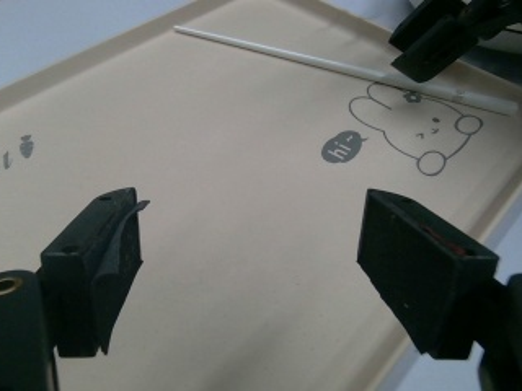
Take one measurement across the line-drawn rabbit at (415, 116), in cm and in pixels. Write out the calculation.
True span: about 8.2 cm
Opposite edges: (378, 85), (457, 151)
Span in pixels = sqrt((457 - 378)^2 + (151 - 85)^2) = 103 px
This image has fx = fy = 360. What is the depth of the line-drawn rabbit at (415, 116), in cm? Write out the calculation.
Depth = focal length * true span / span in pixels = 360 * 8.2 / 103 = 28.7 cm
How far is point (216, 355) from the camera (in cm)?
18.6
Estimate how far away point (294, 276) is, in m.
0.211
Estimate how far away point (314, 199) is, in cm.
23.9
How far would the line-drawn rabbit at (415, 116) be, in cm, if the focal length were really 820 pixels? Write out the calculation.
Depth = focal length * true span / span in pixels = 820 * 8.2 / 103 = 65.3 cm
